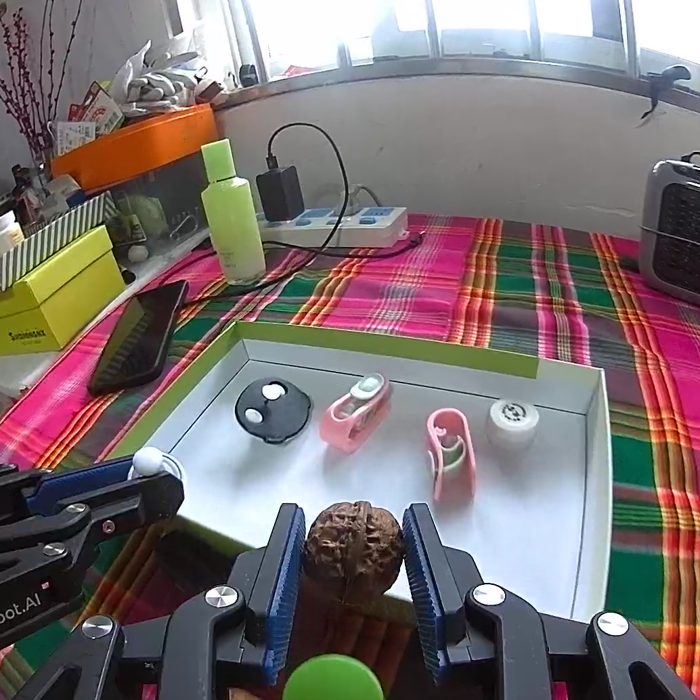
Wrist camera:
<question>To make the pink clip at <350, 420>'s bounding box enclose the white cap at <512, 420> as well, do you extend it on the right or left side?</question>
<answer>right</answer>
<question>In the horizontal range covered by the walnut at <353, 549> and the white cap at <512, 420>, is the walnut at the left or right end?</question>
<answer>left</answer>
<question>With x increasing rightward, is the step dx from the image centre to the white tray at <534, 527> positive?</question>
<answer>yes</answer>
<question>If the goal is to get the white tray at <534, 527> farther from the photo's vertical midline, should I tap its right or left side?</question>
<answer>left</answer>
